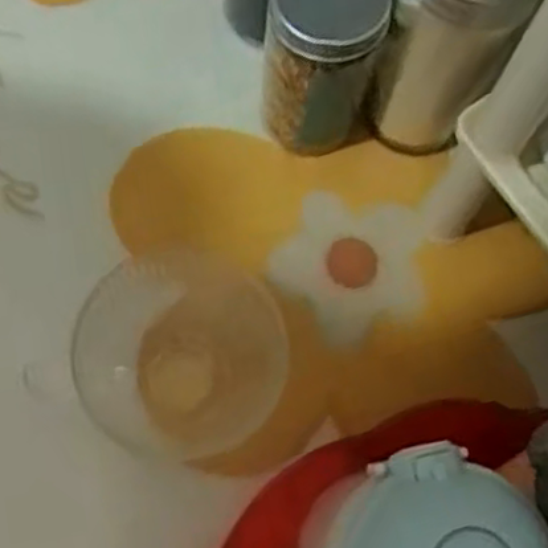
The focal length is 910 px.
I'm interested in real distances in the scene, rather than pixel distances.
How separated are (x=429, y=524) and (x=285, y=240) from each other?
0.259 m

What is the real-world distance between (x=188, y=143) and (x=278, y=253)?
8.7 centimetres

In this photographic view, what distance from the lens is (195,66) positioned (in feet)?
1.814

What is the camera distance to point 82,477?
1.955 feet

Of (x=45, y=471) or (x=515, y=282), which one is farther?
(x=45, y=471)

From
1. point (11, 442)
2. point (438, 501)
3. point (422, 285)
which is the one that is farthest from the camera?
point (11, 442)

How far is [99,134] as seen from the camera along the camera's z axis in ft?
1.779

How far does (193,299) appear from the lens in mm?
494

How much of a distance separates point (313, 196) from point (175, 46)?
0.420 ft

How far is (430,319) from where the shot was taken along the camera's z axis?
51.9 centimetres

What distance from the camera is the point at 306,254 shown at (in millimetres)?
523

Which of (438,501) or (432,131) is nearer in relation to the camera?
(438,501)

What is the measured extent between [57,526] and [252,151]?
0.273 meters

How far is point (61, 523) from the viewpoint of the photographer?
59.6 cm

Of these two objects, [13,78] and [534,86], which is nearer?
[534,86]

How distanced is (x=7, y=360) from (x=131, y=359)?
12.5 centimetres

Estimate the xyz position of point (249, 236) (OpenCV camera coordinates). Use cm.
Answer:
(-1.5, -2.2, 53.8)

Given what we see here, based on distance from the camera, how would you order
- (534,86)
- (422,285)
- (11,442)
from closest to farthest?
(534,86)
(422,285)
(11,442)

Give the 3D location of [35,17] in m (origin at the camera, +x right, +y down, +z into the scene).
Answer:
(-0.148, -0.159, 0.559)

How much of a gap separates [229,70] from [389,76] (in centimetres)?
11.3

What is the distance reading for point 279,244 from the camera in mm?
534

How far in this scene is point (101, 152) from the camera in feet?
1.781

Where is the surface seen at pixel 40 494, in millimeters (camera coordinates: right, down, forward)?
(-151, 142, 592)
